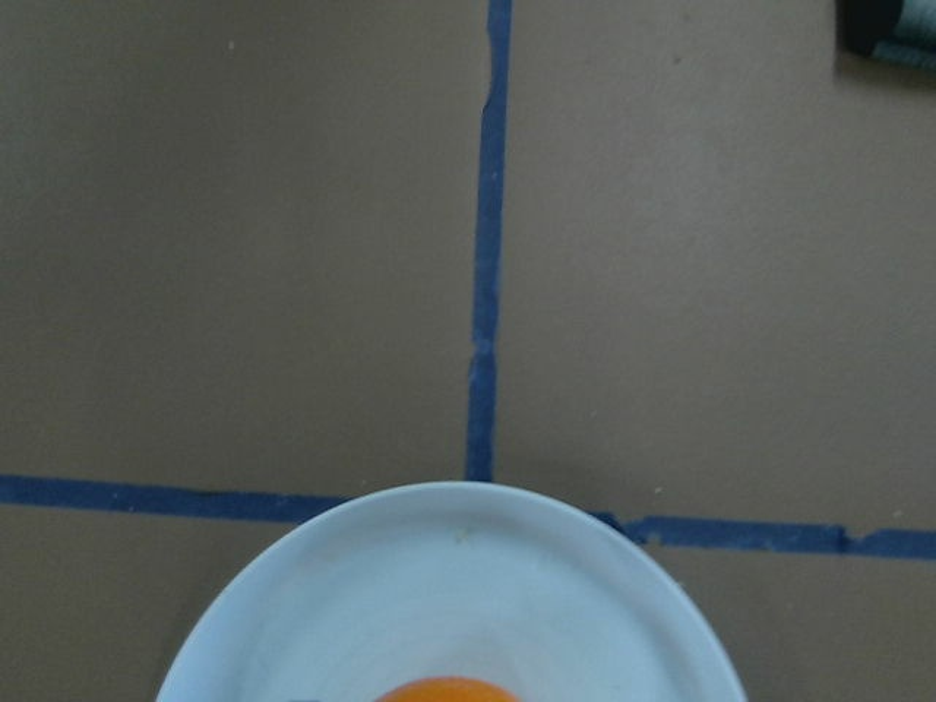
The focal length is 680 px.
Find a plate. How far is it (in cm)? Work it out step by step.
Location: (495, 584)
Edge pixels: (451, 483), (451, 674)
Apparent size = 674 - 483 = 191 px
True size ≈ 6.3 cm
Distance = focal length * true size / apparent size = 680 * 6.3 / 191 = 22.4 cm
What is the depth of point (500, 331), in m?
0.251
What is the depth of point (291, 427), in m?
0.243
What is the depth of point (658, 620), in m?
0.213
